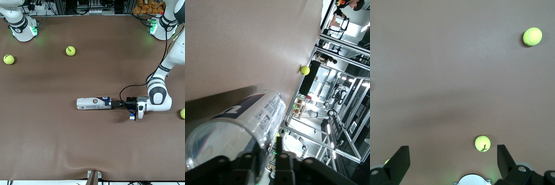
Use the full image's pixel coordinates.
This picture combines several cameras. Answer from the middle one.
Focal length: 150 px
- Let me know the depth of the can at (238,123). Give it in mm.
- 134 millimetres
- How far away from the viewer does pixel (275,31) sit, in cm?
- 29 centimetres
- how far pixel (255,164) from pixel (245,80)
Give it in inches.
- 6 inches
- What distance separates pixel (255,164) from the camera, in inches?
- 5 inches
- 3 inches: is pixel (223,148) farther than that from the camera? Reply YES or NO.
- YES
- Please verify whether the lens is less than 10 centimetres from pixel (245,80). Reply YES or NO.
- NO
